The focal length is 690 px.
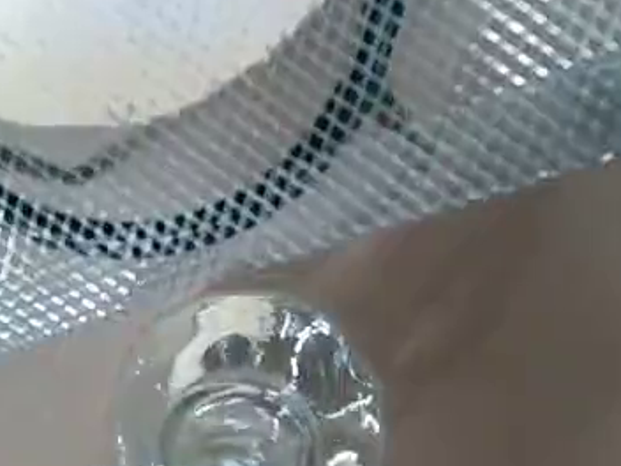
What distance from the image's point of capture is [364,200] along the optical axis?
94 mm

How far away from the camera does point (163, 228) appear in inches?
3.82

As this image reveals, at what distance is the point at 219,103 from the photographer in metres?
0.09

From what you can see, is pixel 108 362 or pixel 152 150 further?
pixel 108 362

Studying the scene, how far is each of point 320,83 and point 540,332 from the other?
15.9 cm

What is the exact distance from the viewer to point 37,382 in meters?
0.23

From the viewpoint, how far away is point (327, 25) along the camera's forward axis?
93 millimetres

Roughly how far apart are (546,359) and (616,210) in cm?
5.2

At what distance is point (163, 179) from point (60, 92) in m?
0.02

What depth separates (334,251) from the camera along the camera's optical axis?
0.23 meters

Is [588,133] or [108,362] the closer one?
[588,133]

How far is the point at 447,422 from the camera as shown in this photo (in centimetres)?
22.9

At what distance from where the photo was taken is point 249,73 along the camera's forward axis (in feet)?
0.31

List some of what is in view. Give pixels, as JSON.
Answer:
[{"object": "alcohol lamp", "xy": [247, 390]}]

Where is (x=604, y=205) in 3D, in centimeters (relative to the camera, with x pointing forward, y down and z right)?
(21.9, -0.8, 9.2)

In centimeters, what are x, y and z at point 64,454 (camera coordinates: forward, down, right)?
(23.7, 8.0, -8.9)

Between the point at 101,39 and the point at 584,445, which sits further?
the point at 584,445

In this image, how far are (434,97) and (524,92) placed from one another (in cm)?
1.1
